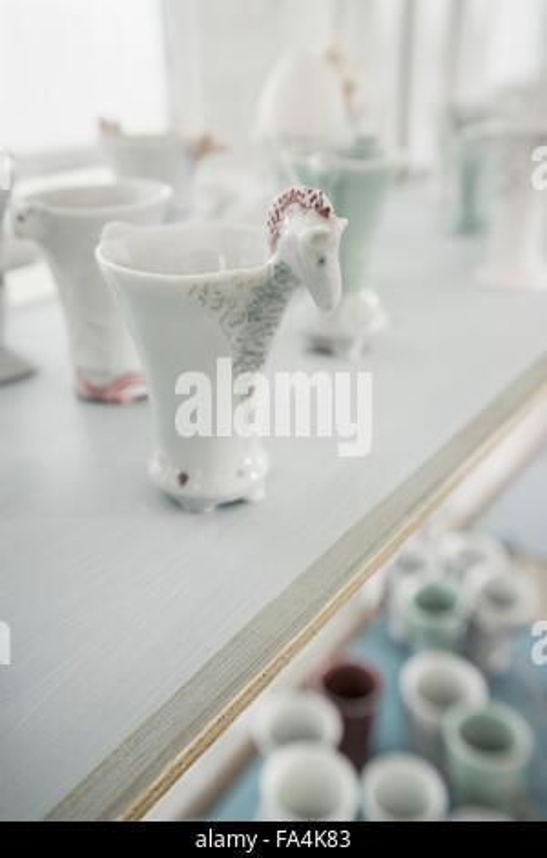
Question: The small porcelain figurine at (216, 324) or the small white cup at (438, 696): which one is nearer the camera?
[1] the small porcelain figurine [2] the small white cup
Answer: [1] the small porcelain figurine

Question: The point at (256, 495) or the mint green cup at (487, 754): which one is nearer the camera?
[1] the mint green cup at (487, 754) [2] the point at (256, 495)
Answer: [2] the point at (256, 495)

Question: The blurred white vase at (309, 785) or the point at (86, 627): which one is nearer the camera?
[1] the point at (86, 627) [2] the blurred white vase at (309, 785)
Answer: [1] the point at (86, 627)

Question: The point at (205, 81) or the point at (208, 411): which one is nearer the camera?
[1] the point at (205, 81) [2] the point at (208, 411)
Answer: [2] the point at (208, 411)

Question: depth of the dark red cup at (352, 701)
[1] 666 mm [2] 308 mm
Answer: [1] 666 mm

